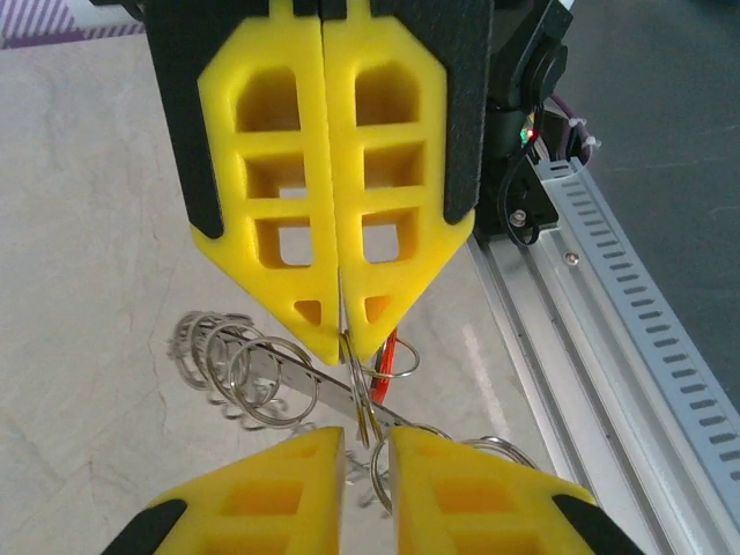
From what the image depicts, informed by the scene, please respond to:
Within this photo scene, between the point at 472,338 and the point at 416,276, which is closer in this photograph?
the point at 416,276

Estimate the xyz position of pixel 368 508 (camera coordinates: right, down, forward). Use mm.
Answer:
(3, 135, 266)

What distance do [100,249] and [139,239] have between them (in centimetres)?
3.2

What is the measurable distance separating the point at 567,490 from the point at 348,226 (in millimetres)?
53

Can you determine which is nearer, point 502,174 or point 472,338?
point 472,338

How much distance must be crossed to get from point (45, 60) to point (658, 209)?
0.638 metres

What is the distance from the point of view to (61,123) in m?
0.444

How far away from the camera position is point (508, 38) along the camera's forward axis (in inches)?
11.21

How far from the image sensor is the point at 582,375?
306 millimetres

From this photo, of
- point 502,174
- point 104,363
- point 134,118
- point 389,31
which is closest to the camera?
point 389,31

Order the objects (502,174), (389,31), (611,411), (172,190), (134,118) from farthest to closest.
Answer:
(134,118) > (172,190) > (502,174) > (611,411) > (389,31)

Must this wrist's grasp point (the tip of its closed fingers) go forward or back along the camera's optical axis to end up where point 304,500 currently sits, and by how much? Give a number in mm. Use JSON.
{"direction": "back", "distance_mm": 29}

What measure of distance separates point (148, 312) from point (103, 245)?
0.263ft

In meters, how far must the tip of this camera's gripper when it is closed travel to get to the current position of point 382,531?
0.200

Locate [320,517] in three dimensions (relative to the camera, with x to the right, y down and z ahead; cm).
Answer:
(-0.6, 3.1, 5.9)

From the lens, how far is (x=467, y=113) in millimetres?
75

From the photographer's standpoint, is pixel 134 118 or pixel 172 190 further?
pixel 134 118

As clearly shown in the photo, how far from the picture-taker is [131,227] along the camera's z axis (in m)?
0.376

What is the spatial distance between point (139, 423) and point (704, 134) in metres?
0.531

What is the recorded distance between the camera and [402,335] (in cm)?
32.2

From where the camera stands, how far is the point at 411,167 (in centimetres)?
8.5

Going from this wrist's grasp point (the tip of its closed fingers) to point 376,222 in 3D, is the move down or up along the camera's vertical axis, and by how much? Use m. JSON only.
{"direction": "up", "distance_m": 0.046}

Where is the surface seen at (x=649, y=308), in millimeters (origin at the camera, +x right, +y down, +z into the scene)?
(210, 21, 331)

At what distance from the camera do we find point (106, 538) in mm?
259

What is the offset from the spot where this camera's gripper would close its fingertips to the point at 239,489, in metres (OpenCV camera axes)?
(-0.020, -0.003, -0.023)

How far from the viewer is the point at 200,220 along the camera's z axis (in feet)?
0.257

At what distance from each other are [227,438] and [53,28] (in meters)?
0.561
